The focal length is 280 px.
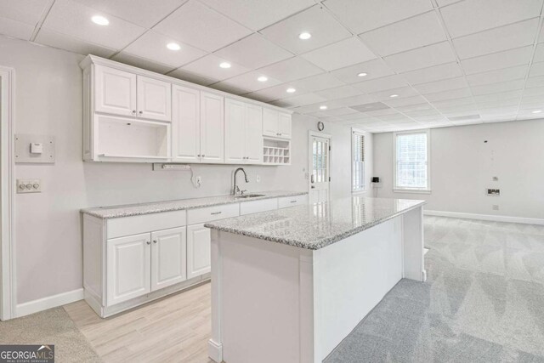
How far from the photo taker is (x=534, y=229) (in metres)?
5.82

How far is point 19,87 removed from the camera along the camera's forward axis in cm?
248

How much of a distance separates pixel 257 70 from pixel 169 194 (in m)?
1.85

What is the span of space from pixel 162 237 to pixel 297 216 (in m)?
1.46

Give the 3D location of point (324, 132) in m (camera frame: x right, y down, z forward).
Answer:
(1.18, -1.12, 6.35)

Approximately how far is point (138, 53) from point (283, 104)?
260cm

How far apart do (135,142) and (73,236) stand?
1.15 metres

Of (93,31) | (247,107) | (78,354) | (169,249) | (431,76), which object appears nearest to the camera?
(78,354)

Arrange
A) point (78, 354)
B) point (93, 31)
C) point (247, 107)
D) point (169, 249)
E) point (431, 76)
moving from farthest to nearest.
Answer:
point (247, 107), point (431, 76), point (169, 249), point (93, 31), point (78, 354)

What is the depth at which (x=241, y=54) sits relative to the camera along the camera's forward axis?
2.85 m

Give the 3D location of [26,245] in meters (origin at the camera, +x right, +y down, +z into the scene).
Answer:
(-2.21, 0.58, 2.53)

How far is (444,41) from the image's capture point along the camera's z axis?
8.41ft

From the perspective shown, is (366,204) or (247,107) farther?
(247,107)

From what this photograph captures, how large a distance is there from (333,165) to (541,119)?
15.4 feet

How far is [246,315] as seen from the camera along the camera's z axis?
1739 mm

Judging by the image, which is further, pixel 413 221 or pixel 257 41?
pixel 413 221

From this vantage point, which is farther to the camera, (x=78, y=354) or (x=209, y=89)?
(x=209, y=89)

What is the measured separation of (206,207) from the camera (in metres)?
3.19

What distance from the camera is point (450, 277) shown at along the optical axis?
3.31 m

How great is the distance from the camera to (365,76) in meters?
3.48

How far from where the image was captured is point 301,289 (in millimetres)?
1442

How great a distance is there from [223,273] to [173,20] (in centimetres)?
196

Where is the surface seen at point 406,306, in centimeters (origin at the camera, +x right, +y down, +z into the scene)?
(125, 116, 261)
